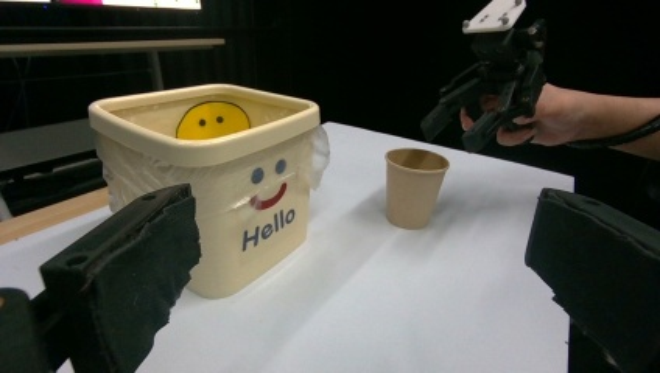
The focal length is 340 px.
The small cup: how wide?
5.9 centimeters
I need the length of the small cup.
9.9 centimeters
How far is the small cup from me, looking through this camera?
38.6 centimeters
